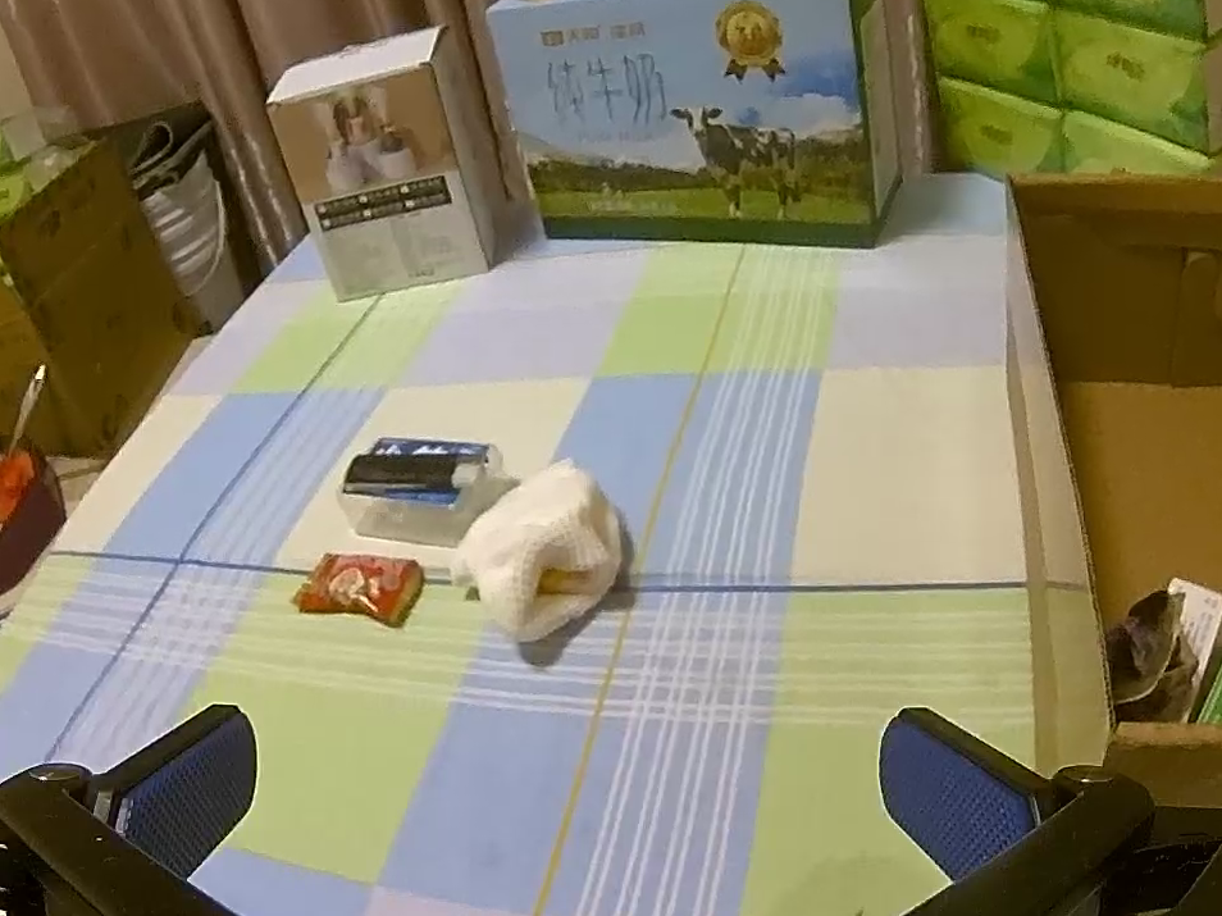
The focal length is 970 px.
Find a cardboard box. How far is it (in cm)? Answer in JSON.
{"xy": [682, 92], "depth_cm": 62.8}
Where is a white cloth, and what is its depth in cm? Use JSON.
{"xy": [539, 556], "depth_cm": 43.0}
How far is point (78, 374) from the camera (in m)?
1.242
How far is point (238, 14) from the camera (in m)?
1.522
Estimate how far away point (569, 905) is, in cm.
33.6
